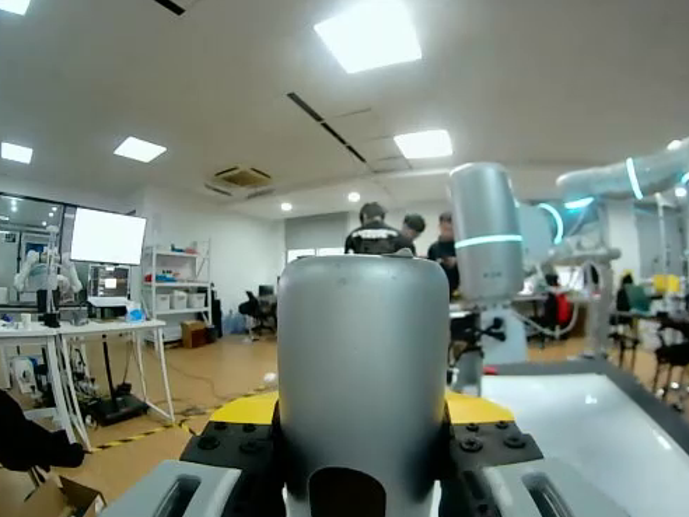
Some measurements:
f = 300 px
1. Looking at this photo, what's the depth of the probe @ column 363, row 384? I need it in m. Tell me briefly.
About 0.07 metres.
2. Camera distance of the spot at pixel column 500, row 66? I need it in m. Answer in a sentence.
Its depth is about 1.75 metres.
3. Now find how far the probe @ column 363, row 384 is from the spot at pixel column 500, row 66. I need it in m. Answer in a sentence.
They're about 2.59 metres apart.
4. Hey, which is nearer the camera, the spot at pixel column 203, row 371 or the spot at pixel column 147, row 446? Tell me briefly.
The spot at pixel column 147, row 446.
